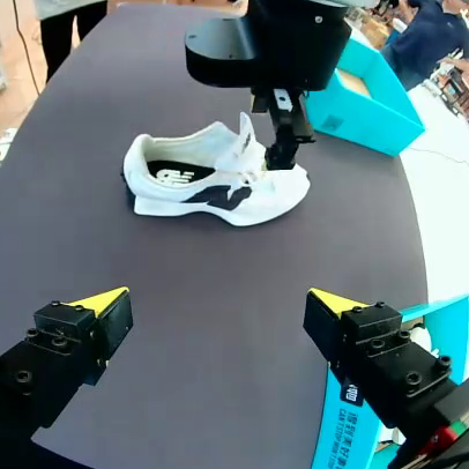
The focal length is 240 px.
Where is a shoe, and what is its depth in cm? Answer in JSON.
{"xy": [215, 180], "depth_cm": 30.6}
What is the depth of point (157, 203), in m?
0.339
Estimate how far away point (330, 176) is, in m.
0.467
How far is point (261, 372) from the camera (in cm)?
29.6
